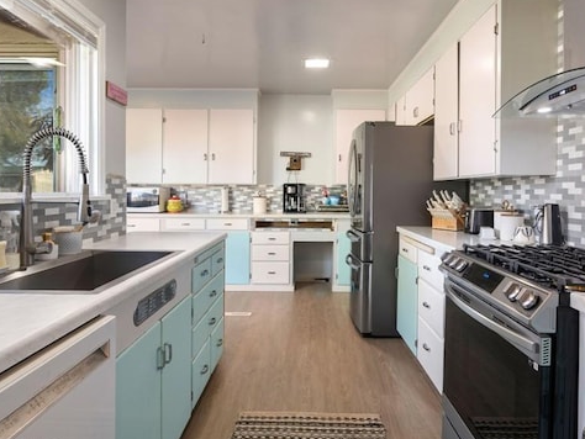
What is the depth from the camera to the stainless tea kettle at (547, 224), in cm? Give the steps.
Edge pixels: (546, 202), (552, 245)
Physical size across the line of sight ≈ 21.6 cm
Size in pixels = √((552 − 546)² + (245 − 202)²) = 43 px
Focal length ≈ 360 px
Distance = focal length × physical size ÷ size in pixels = 360 × 21.6 ÷ 43 = 180.8 cm
